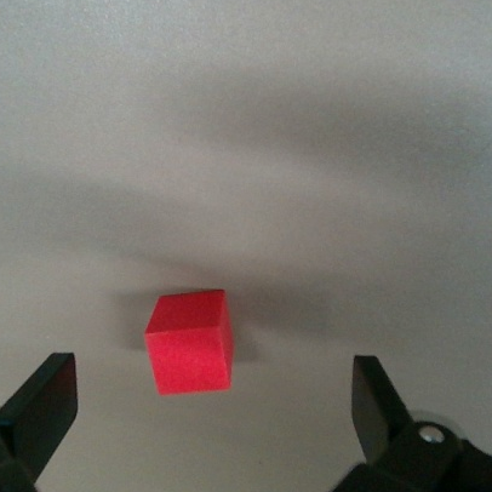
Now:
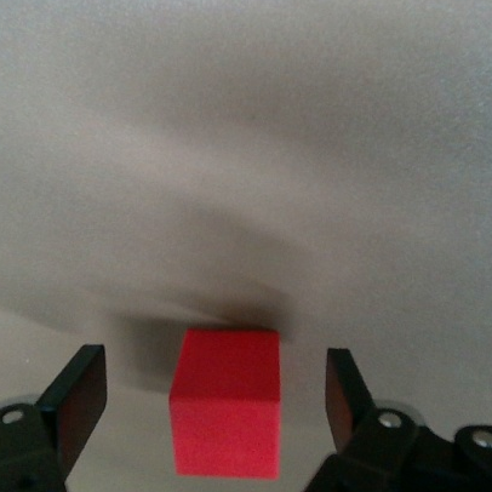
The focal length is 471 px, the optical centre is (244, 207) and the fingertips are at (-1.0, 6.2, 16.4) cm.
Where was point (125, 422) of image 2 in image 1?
[116, 378]
